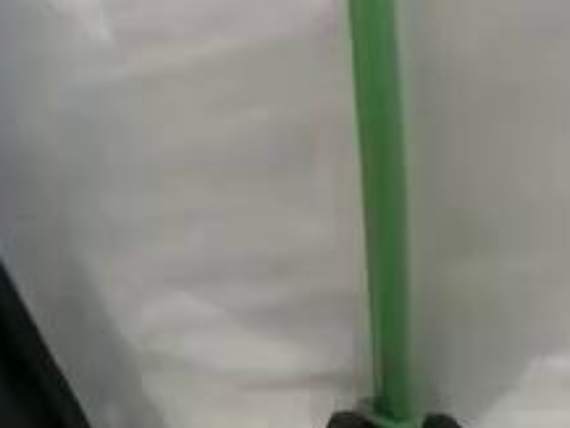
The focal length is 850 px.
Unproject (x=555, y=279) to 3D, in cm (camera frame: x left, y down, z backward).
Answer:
(-2.9, 0.7, -9.1)

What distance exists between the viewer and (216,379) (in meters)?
0.11

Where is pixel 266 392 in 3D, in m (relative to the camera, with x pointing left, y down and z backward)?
(0.002, 0.023, -0.106)

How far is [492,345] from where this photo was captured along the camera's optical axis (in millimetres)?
96

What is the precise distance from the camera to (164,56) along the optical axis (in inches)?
3.52

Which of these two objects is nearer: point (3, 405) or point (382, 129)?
point (382, 129)

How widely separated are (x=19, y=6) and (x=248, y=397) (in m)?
0.05

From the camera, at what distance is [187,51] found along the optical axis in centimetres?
8.9

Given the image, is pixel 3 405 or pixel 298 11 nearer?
pixel 298 11

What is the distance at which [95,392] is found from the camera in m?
0.11

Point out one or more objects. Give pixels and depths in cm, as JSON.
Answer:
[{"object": "thin green stem", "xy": [371, 119], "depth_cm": 8.8}]

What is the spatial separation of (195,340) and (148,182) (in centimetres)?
2.1

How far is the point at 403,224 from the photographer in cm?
9.2

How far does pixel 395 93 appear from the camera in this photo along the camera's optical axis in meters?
0.09

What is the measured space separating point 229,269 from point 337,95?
2.5 centimetres

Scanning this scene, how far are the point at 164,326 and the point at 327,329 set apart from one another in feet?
0.07

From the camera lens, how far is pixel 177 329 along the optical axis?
0.10 metres
